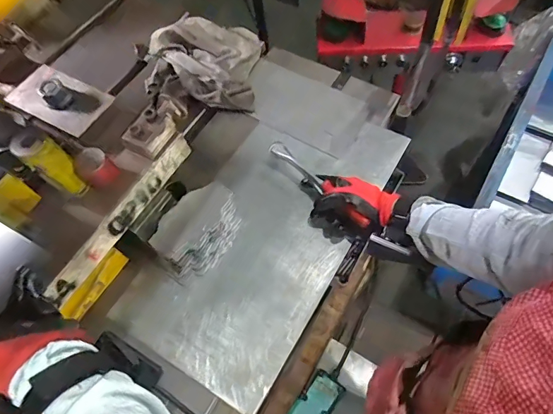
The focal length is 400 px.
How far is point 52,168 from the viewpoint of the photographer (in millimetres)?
517

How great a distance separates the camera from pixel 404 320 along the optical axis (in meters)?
1.415

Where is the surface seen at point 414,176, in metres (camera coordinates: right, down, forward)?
(0.663, -0.147, 1.875)

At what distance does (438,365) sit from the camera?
1.527 feet

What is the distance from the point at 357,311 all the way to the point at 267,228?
897 millimetres

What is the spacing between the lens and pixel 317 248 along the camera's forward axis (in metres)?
0.631

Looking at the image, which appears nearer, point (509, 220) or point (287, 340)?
point (509, 220)

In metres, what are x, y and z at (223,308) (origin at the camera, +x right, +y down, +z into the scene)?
(-0.076, 0.148, 0.609)

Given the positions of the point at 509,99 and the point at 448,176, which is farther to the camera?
the point at 448,176

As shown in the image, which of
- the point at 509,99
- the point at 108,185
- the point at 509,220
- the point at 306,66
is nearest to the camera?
the point at 509,220

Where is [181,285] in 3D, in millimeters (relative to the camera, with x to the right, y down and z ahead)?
(-140, 116, 629)

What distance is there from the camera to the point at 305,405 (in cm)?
119.4

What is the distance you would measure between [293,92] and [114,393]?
598 mm

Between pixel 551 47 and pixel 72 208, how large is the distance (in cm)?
150.2

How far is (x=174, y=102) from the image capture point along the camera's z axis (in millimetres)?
585

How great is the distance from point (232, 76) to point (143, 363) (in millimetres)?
545

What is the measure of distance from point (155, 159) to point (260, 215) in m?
0.185

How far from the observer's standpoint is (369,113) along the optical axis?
74.1 centimetres

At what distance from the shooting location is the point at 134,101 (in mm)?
879

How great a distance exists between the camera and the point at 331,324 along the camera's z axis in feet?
4.379

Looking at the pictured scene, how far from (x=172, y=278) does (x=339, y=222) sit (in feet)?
0.871

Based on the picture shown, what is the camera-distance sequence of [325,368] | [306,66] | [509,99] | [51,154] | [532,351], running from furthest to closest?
1. [509,99]
2. [325,368]
3. [306,66]
4. [51,154]
5. [532,351]

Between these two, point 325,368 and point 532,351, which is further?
point 325,368
